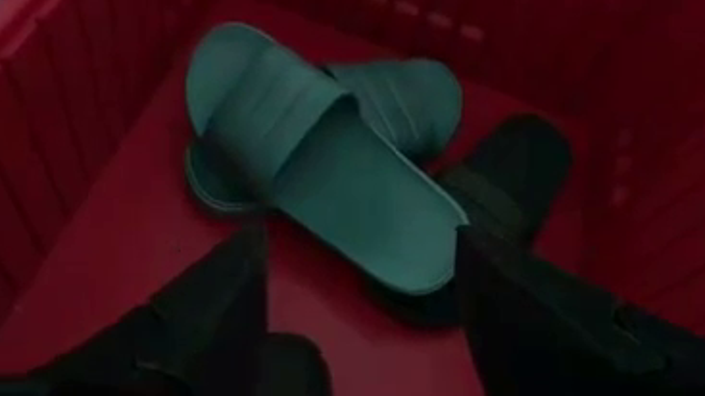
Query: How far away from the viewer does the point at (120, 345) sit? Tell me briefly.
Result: 6.5 cm.
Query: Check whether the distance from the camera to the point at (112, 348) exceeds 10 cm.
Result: No
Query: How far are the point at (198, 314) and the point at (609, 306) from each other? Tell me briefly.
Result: About 4.8 cm apart.
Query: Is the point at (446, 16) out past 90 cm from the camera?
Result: No
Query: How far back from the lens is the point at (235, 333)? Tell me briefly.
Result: Its depth is about 7.9 cm.
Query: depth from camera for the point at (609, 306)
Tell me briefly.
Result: About 7.7 cm from the camera.
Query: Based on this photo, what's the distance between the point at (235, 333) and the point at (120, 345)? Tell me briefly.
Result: 1.7 cm
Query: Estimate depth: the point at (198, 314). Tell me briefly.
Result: The camera is 7.2 cm from the point at (198, 314).
